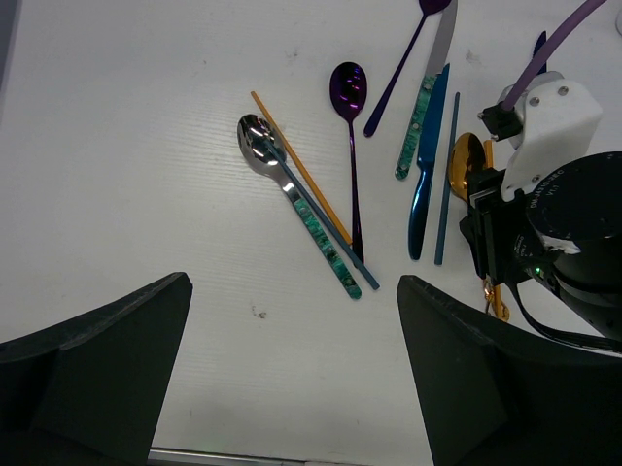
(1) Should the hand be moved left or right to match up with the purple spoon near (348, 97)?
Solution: right
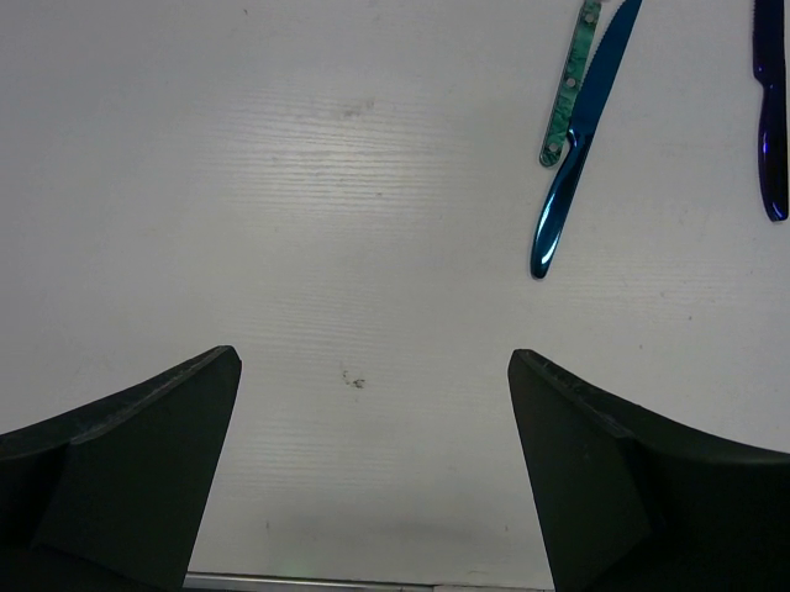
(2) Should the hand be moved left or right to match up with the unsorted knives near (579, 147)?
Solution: right
